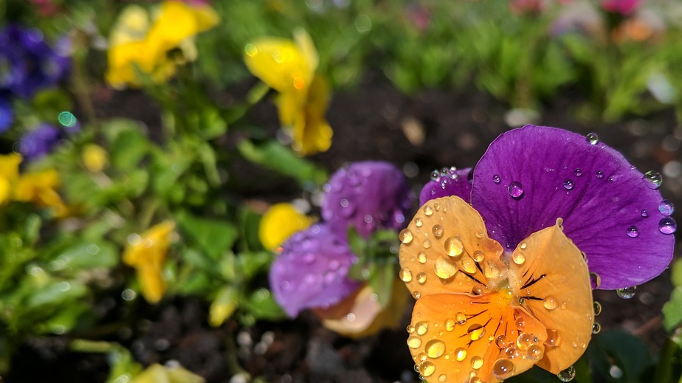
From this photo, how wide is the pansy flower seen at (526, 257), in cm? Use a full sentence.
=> To fit around the pansy flower seen at (526, 257), the fingers should spread 5 cm.
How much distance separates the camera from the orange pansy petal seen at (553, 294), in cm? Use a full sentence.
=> The camera is separated from the orange pansy petal seen at (553, 294) by 16 cm.
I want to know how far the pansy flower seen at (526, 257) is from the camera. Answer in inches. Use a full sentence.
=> The pansy flower seen at (526, 257) appears at a camera distance of 7 in.
